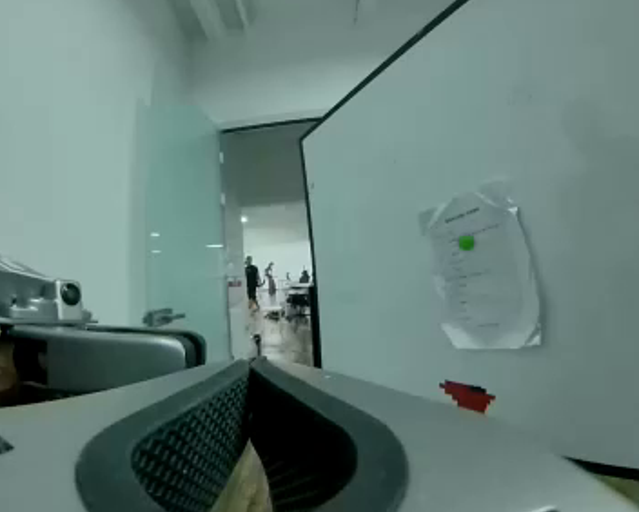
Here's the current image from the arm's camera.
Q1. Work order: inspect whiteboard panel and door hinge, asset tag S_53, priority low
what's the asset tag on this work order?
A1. S_53

Q2. Estimate how far the paper located at (485, 269) lies from point (378, 220) in the physical scene. (Unit: millimeters) Leave out the unit.
A2. 294

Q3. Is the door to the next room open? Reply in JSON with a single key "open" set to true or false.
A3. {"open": true}

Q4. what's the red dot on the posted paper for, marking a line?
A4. The dot is green, not red.

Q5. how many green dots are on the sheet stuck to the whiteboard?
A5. Just one

Q6. Calculate the distance from point (445, 275) to point (334, 262). (Unit: millimeters) Leave out the unit.
A6. 373

